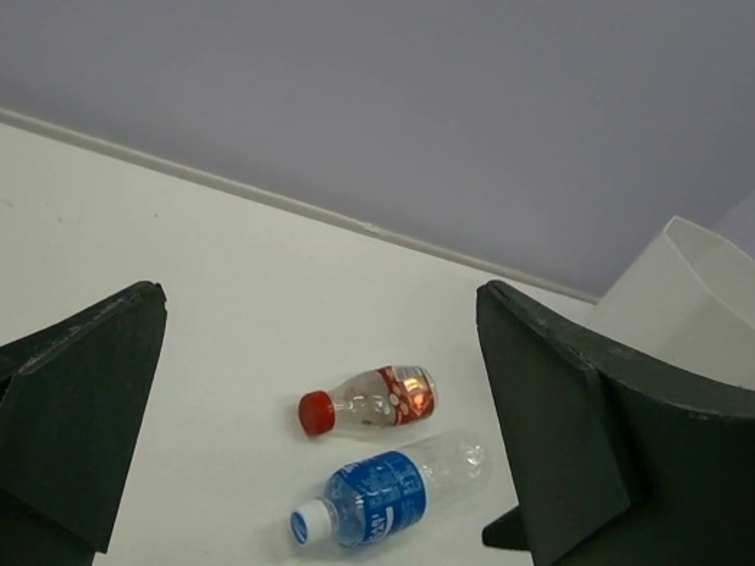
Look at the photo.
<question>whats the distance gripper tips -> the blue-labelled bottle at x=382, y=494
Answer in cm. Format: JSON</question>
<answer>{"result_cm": 37.3}</answer>
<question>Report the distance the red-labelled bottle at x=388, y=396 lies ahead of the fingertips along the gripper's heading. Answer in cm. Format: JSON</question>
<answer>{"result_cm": 14.3}</answer>
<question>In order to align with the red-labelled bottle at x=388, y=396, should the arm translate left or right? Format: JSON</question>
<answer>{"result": "right"}</answer>
